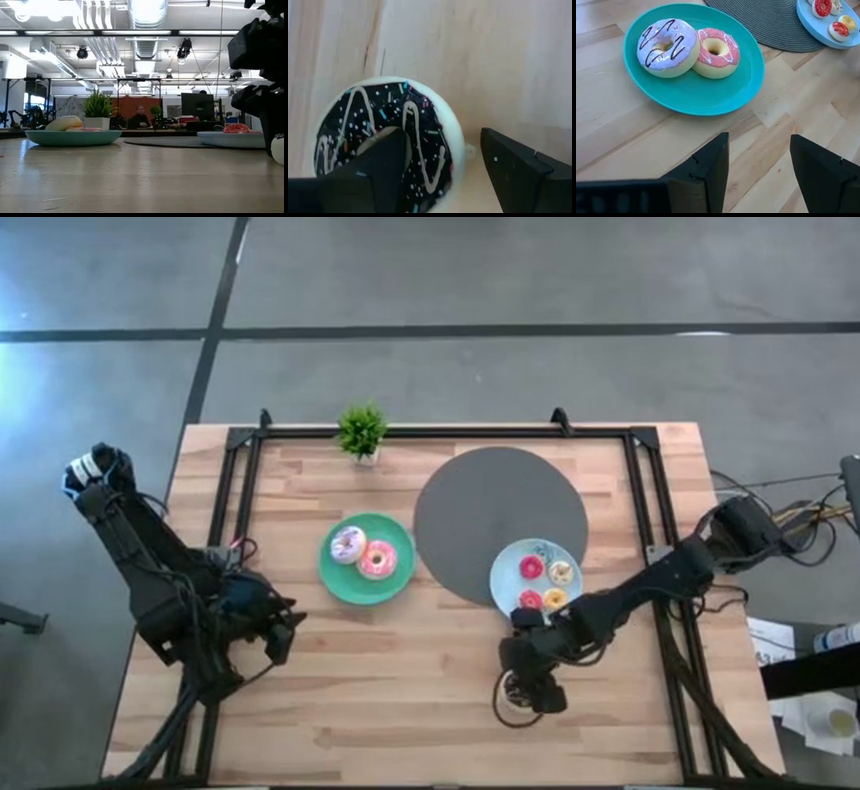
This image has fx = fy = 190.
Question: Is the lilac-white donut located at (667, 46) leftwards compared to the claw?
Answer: Yes

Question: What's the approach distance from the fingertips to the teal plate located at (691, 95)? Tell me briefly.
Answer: 16.3 cm.

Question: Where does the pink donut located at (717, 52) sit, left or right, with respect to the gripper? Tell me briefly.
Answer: Looks like left.

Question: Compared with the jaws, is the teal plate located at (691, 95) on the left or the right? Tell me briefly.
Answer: Easy: left.

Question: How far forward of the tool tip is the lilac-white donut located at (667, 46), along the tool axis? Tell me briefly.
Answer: 17.0 cm forward.

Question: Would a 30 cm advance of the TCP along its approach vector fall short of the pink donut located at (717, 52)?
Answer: No

